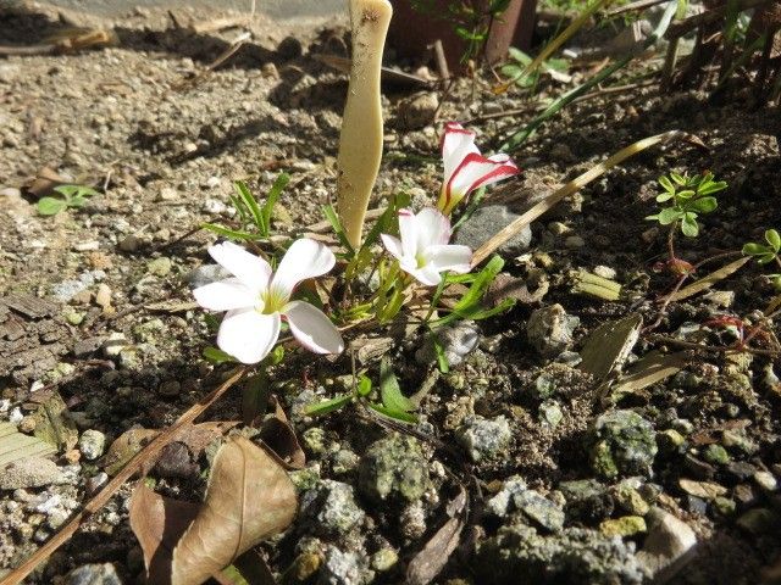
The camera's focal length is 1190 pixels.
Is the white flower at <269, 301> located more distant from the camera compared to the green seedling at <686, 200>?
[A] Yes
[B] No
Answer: [B]
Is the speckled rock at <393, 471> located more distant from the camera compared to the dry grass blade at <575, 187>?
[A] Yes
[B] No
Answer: [B]
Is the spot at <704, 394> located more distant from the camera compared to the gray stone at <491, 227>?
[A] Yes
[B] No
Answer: [B]
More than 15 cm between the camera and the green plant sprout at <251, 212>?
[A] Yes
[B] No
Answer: [A]
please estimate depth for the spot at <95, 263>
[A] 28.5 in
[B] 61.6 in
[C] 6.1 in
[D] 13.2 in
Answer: [D]
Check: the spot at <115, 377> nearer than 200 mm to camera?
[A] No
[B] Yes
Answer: [A]
